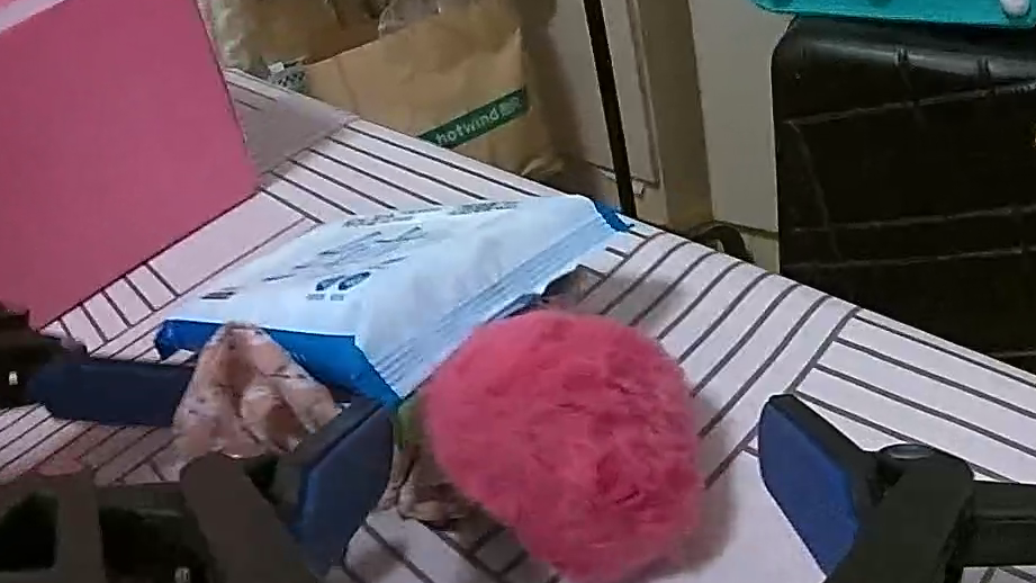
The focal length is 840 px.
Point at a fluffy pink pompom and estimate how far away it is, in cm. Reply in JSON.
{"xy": [568, 460], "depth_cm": 14.4}
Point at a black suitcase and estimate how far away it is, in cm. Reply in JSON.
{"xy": [956, 176], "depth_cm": 67.5}
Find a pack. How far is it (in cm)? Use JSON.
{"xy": [416, 280], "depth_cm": 17.8}
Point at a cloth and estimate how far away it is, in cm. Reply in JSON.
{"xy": [245, 388], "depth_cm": 16.7}
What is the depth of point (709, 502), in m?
0.17
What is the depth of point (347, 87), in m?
1.11
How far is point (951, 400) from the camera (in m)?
0.18
